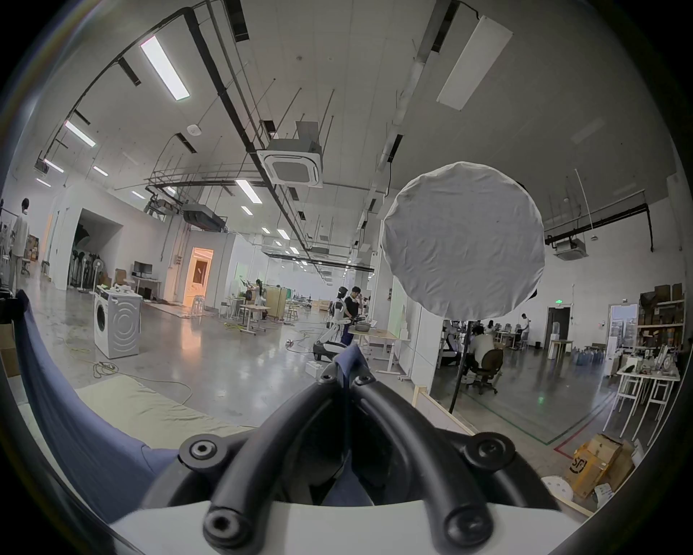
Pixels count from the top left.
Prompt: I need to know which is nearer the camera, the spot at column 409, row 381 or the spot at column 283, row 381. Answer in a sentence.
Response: I'd say the spot at column 283, row 381.

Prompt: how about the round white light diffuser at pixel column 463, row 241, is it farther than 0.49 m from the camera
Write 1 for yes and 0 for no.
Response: 1

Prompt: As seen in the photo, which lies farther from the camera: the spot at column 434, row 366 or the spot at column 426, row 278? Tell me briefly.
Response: the spot at column 434, row 366

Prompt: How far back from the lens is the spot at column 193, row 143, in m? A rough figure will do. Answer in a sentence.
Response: It's 4.2 m away.

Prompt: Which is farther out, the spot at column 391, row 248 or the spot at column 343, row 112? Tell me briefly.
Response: Looks like the spot at column 343, row 112.

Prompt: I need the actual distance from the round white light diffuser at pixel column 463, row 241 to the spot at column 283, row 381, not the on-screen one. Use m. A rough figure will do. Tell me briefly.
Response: ~2.8 m

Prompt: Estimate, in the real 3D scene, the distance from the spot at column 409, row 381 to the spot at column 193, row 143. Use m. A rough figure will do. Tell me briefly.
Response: Roughly 8.4 m.

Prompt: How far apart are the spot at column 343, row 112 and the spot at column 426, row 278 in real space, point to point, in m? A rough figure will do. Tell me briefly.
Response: Estimated: 4.5 m.

